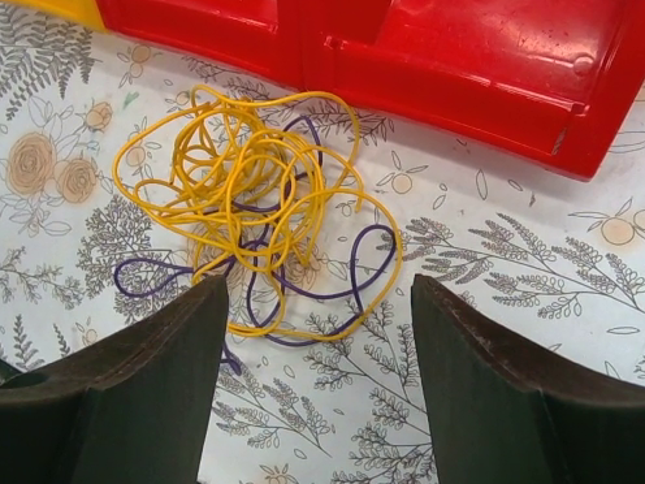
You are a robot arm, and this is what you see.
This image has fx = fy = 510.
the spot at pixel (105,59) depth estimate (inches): 11.8
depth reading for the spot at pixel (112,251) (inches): 11.1
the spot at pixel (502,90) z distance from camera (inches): 7.0
